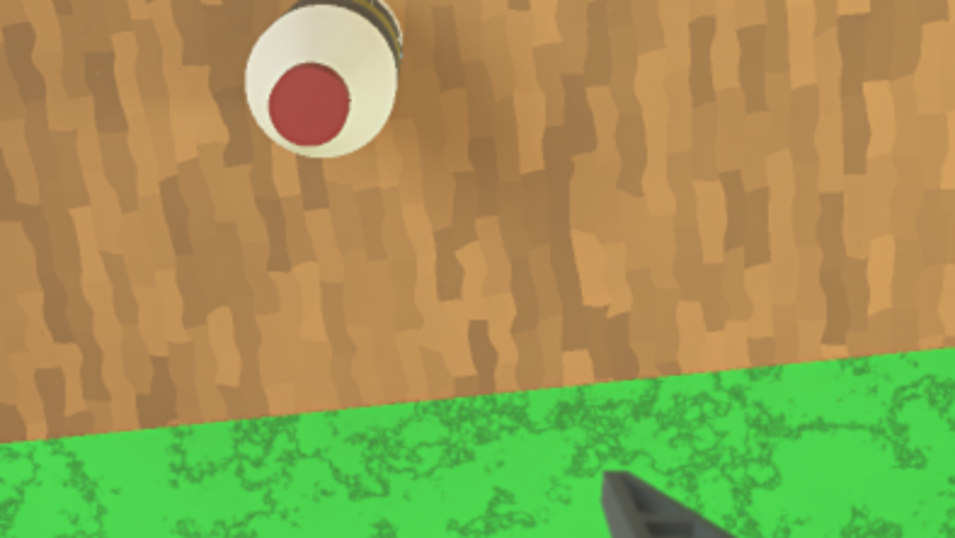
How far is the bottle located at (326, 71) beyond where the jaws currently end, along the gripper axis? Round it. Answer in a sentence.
Along the tool axis, the bottle located at (326, 71) sits beyond the tool tip by 30 cm.
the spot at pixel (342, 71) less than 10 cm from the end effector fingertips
no
